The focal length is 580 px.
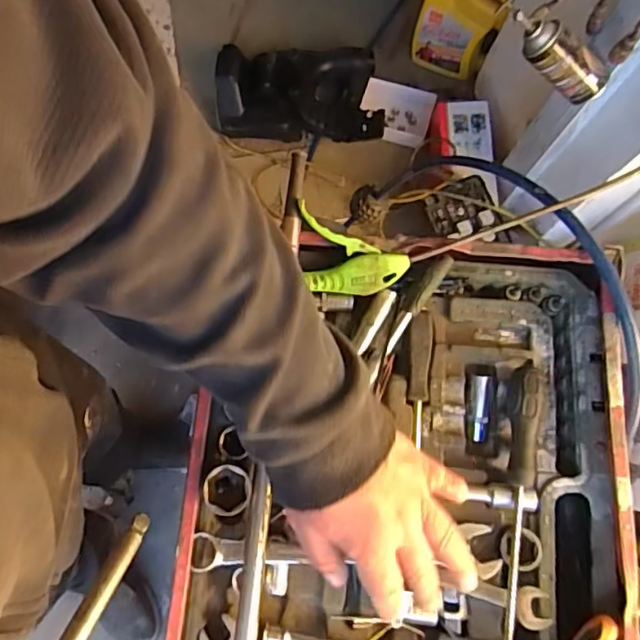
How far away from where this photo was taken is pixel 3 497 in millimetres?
321

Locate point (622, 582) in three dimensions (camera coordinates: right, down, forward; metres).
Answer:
(0.241, 0.210, 0.505)

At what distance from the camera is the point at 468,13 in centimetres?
133.3

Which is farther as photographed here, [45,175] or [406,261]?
[406,261]

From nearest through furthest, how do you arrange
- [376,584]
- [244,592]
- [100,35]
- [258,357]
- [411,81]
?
[100,35]
[258,357]
[376,584]
[244,592]
[411,81]

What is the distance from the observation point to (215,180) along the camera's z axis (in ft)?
0.972

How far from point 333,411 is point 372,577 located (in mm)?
132

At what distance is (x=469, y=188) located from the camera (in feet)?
4.068

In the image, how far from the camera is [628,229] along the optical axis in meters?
1.302

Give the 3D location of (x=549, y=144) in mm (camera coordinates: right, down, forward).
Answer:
(414, -322, 1075)

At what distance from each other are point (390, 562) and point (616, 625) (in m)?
0.210

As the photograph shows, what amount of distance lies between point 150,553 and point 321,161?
3.239 ft

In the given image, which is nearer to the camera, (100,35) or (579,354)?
(100,35)

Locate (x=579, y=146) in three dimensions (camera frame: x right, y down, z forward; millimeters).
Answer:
(445, -303, 1030)

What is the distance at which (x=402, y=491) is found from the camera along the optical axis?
42.4cm

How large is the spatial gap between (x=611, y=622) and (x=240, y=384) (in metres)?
0.364

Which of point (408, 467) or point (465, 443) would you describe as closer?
point (408, 467)

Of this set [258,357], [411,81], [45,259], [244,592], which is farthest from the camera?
[411,81]

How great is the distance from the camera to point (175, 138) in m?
0.267

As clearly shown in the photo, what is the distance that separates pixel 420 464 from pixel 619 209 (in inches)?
33.63

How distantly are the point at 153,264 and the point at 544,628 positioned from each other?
0.437 m

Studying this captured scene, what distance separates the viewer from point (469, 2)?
4.296 feet

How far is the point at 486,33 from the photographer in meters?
1.366
